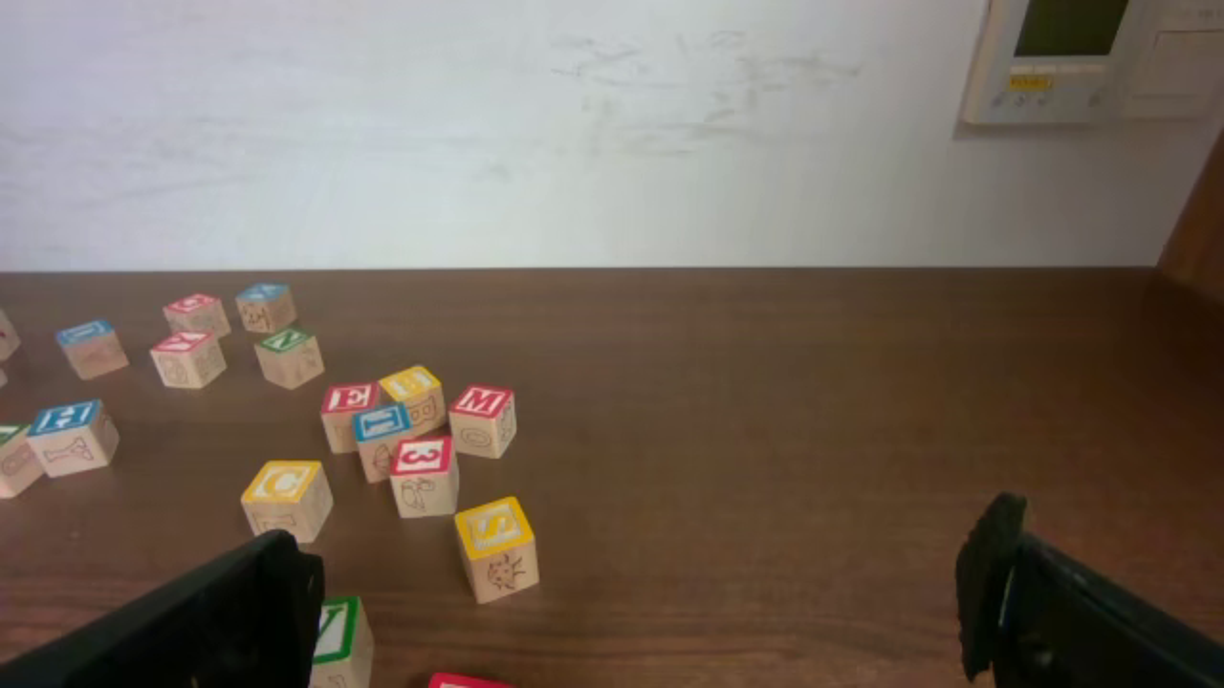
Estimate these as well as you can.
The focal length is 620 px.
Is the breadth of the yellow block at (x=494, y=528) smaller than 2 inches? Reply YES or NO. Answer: YES
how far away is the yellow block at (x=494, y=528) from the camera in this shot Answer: 28.6 centimetres
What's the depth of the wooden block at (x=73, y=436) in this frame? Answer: 35.6 centimetres
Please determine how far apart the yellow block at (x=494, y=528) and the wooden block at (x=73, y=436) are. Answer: 26.8 centimetres
